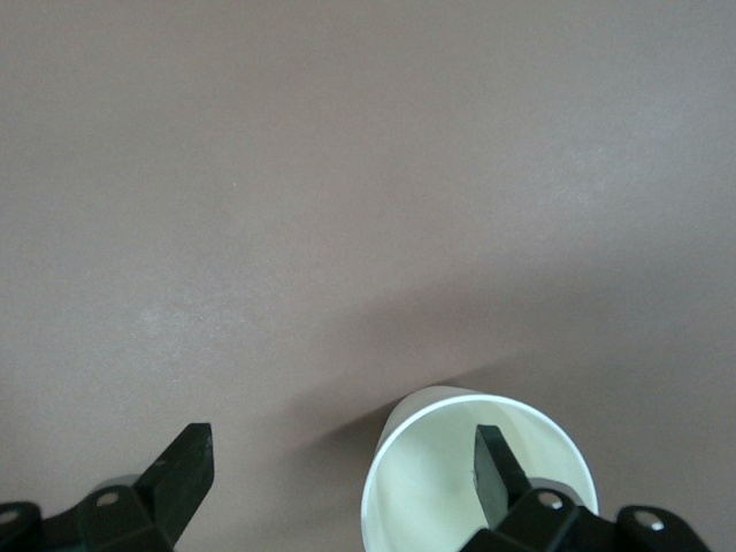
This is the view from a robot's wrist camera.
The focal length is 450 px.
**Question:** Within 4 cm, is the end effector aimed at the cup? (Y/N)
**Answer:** N

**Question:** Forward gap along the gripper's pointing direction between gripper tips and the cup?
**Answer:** About 4.8 cm

